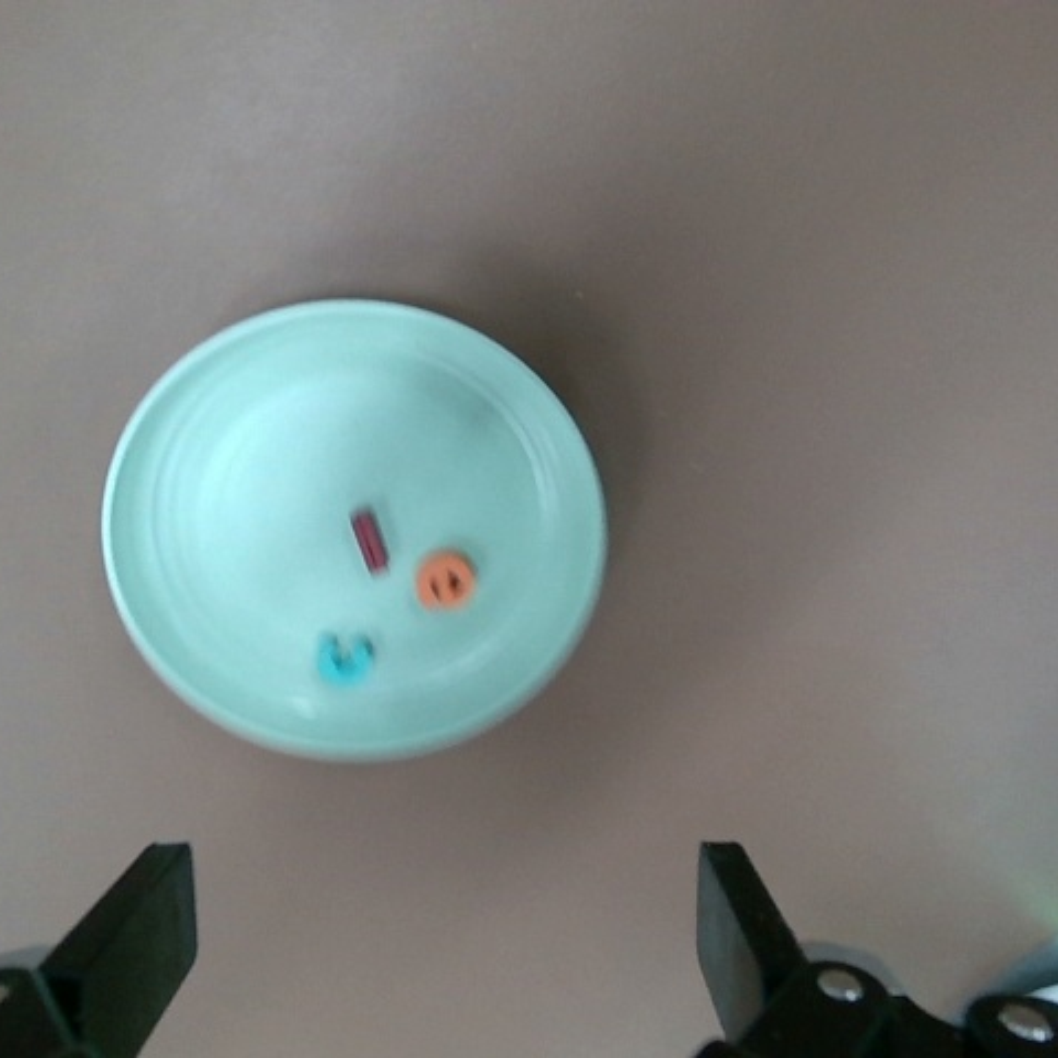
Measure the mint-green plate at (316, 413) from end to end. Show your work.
Real size ≈ 19.8 cm
Endpoints: (102, 530), (605, 530)
Size in pixels = 605 - 102 = 503 px
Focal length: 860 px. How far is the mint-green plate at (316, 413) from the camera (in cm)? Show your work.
Depth = focal length · real size / size in pixels = 860 · 19.8 / 503 = 33.9 cm
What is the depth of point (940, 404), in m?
0.380
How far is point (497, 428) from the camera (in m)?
0.348
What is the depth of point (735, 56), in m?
0.315
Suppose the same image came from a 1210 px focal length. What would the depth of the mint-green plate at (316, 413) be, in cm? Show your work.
Depth = focal length · real size / size in pixels = 1210 · 19.8 / 503 = 47.6 cm
